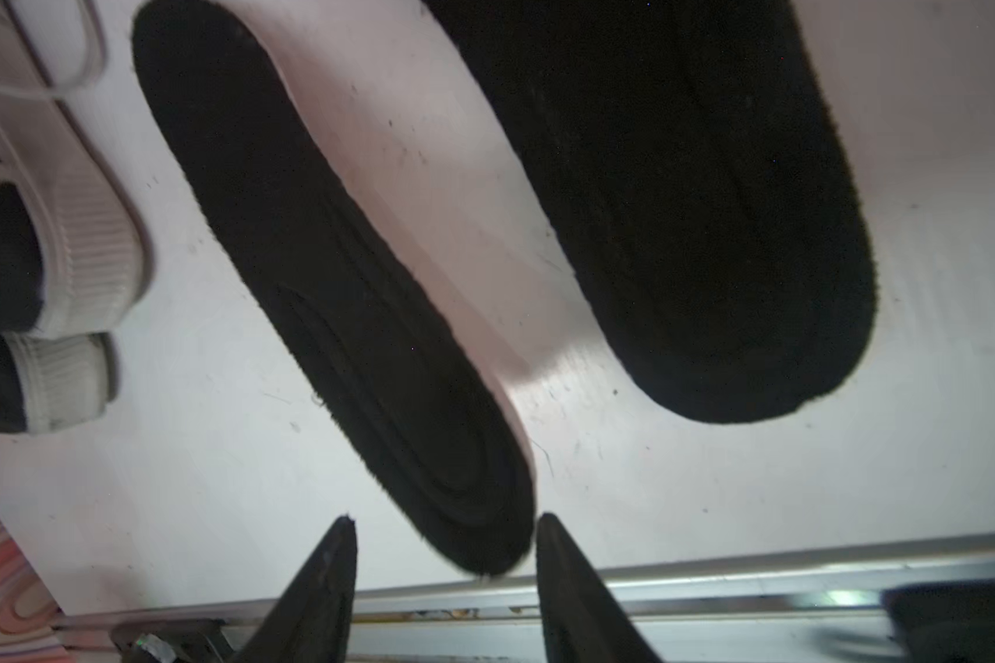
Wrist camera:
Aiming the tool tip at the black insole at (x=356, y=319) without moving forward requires 38 millimeters to the left and 16 millimeters up.
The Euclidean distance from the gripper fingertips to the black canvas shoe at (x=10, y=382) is 270 millimeters.
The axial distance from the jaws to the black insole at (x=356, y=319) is 77 millimeters.
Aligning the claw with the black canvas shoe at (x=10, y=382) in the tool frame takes 243 millimeters to the left and 40 millimeters down.
